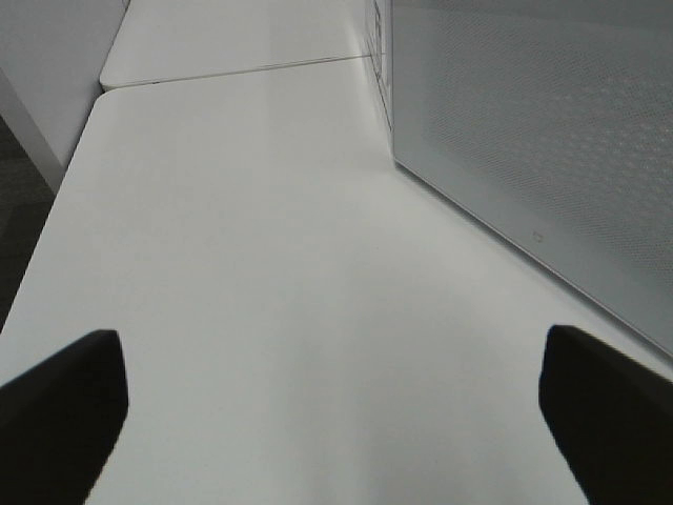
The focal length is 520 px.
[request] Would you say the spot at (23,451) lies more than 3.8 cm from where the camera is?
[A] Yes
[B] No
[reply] A
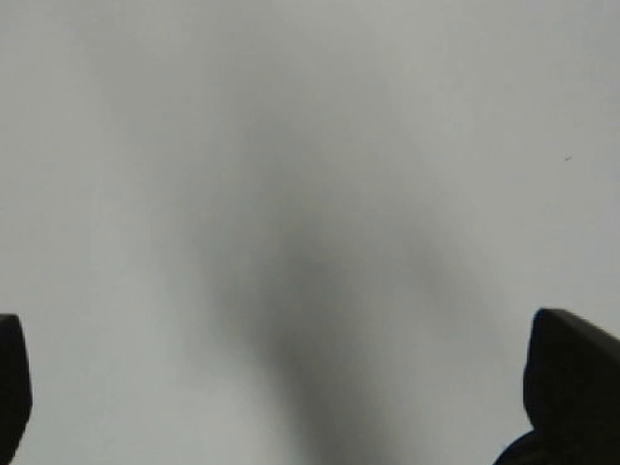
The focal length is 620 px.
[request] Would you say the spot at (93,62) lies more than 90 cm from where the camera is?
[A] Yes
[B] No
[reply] B
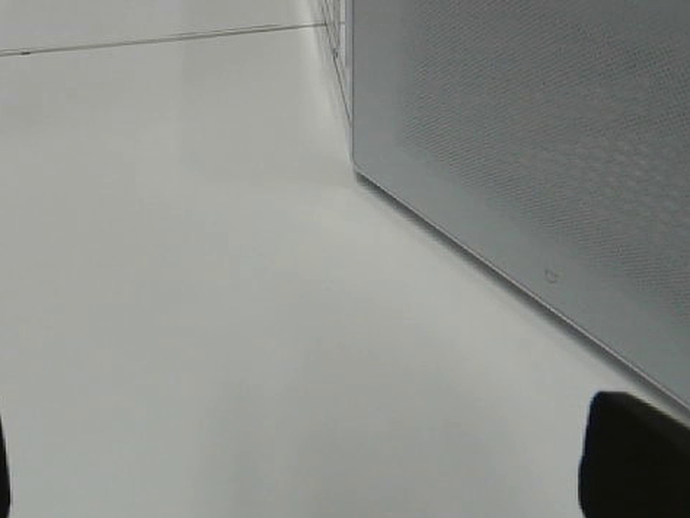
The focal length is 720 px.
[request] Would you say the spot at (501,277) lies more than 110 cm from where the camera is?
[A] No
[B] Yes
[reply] A
